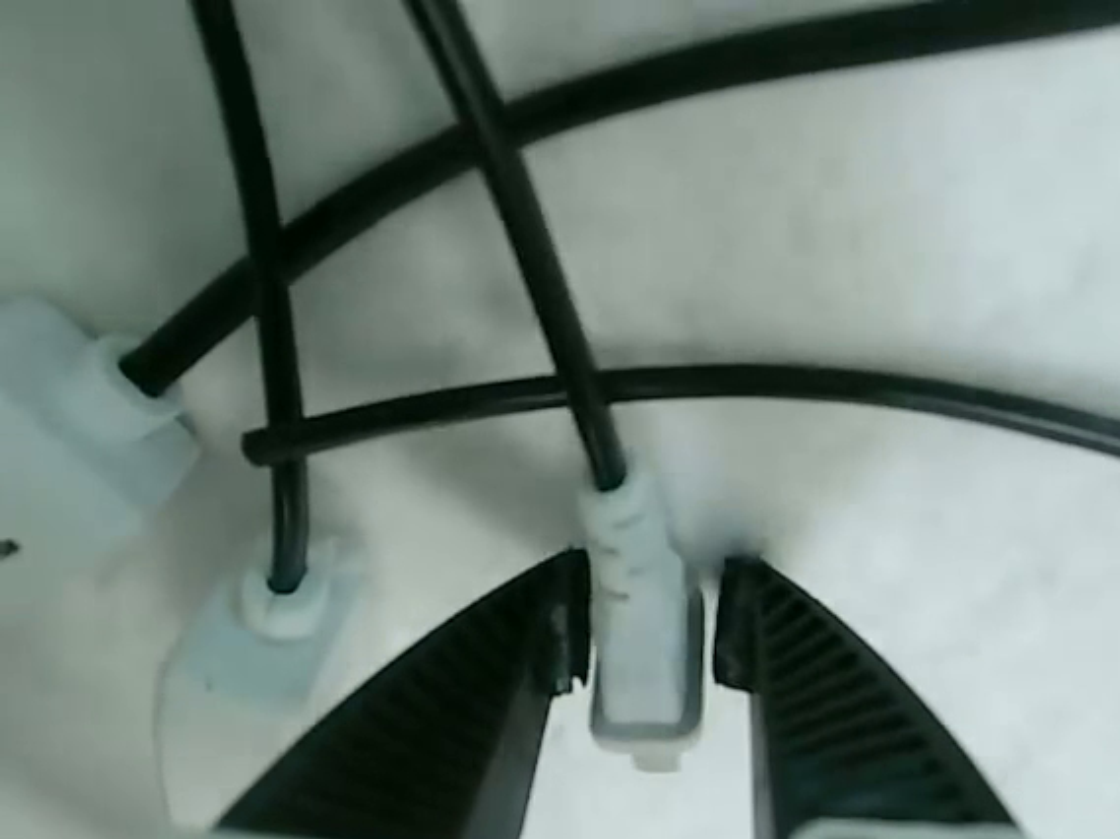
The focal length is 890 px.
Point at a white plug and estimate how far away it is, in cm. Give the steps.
Pixel: (644, 599)
Endpoints: (591, 621), (701, 615)
Apparent span = √((701 − 591)² + (621 − 615)²) = 110 px
True span ≈ 1.5 cm
Distance from the camera = focal length × true span / apparent span = 890 × 1.5 / 110 = 12.1 cm
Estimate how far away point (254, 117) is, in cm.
8.3
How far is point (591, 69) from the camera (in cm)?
7.8
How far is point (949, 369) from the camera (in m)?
0.093
